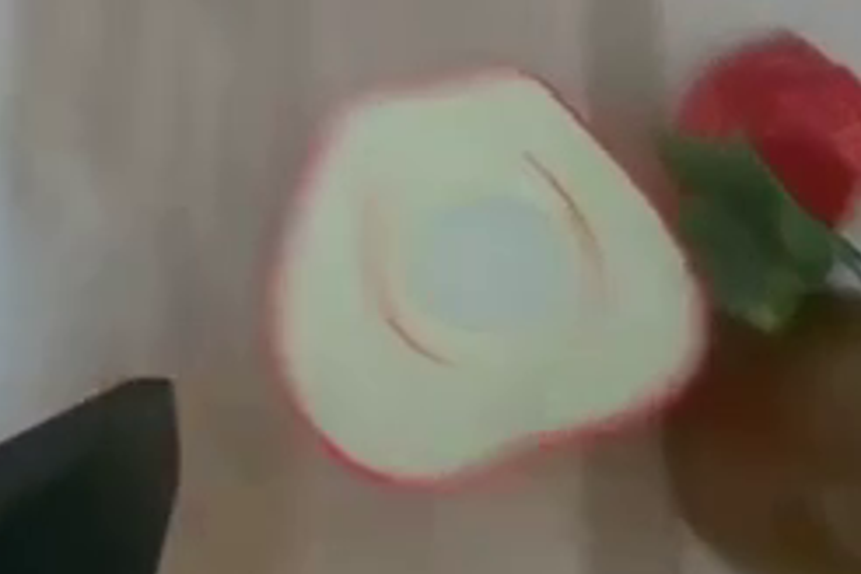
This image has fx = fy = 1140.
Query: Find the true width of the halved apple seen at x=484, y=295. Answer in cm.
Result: 5.3 cm
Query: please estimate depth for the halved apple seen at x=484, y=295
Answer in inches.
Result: 5.8 in
